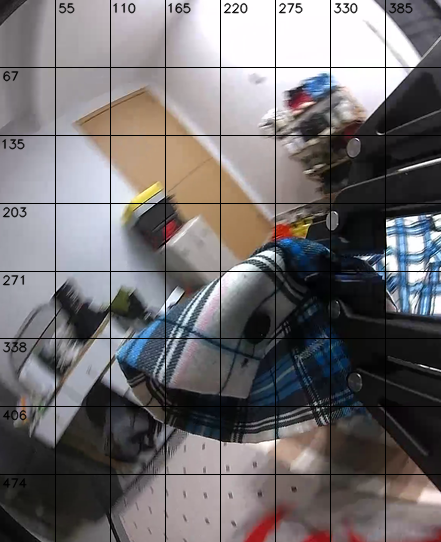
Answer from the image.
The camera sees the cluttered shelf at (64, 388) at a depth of 0.92 metres.
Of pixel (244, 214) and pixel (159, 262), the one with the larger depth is pixel (244, 214).
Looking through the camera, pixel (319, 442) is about 0.30 metres away.
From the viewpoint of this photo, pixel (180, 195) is 1.98 metres away.
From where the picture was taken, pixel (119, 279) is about 1.62 metres away.
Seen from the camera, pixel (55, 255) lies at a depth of 1.36 metres.
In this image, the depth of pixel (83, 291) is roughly 1.46 metres.
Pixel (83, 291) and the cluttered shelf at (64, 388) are 0.73 metres apart.
